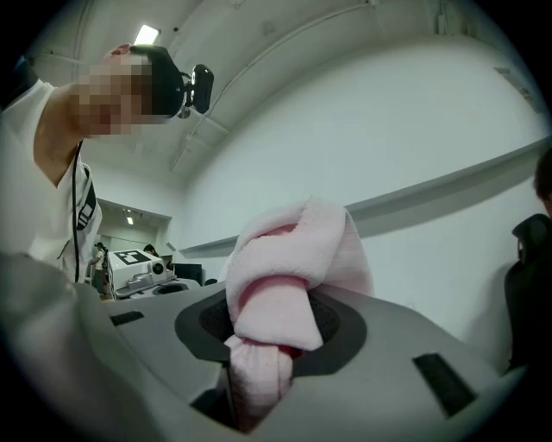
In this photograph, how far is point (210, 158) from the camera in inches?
73.67

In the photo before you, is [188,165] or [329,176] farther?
[188,165]

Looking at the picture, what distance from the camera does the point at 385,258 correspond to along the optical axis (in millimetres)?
528

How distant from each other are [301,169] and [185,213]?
221.9 cm

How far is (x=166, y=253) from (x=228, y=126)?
300.2cm

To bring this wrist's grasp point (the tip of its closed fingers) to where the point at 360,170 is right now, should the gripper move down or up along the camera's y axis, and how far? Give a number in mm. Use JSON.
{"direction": "up", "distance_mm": 285}

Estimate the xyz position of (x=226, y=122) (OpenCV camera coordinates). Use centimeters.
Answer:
(-68.4, -135.0, 154.4)

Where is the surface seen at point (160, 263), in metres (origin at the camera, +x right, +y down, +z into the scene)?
(-0.179, 0.072, 0.160)

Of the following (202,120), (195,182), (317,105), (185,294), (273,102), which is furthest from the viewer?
(195,182)

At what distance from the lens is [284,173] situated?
0.865m

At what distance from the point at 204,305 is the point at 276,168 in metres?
0.952

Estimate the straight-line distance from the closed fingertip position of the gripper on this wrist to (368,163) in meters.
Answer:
0.709

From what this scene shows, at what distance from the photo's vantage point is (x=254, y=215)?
961mm

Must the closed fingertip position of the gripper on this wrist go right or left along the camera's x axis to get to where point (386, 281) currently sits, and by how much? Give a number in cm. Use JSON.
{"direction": "right", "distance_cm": 57.2}

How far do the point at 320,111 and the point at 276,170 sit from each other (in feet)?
1.824

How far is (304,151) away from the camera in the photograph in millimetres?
792

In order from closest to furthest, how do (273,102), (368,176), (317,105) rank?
(368,176), (317,105), (273,102)

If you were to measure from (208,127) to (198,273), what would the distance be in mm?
2034

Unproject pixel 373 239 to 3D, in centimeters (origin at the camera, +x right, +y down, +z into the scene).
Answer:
(52.0, 11.5, 58.5)

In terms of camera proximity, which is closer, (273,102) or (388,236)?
(388,236)

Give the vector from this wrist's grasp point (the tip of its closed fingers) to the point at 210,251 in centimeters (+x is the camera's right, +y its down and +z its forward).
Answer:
(-81.4, 38.5, 144.6)

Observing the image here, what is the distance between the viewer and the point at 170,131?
1567 mm

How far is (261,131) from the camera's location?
115.5cm

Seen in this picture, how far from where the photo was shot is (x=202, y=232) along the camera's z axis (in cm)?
148.2

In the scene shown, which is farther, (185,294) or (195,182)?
(195,182)

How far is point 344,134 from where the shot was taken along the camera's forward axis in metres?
0.635

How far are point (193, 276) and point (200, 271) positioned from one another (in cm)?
11.3
